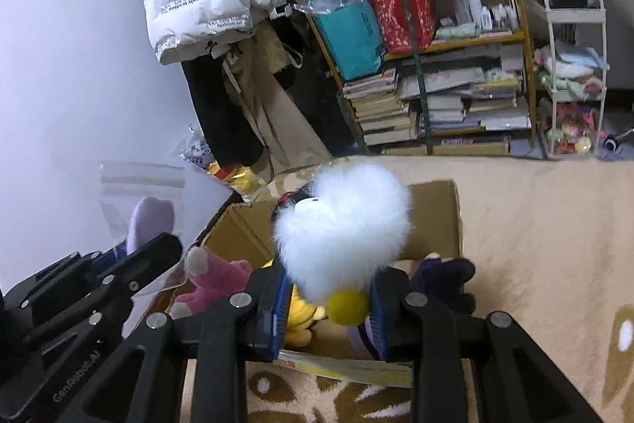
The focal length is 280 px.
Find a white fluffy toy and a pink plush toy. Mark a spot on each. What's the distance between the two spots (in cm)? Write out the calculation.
White fluffy toy: pixel (338, 236), depth ≈ 8.3 cm
Pink plush toy: pixel (215, 278), depth ≈ 17.8 cm
Gap across the image ≈ 9.8 cm
Depth gap = 17.8 - 8.3 = 9.5 cm
Total distance = sqrt(gap across the image^2 + depth gap^2) = sqrt(9.8^2 + 9.5^2) = 13.6 cm
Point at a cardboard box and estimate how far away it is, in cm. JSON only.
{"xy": [241, 232], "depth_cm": 32.2}
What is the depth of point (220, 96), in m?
0.904
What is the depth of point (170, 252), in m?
0.132
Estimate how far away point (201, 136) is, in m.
1.056
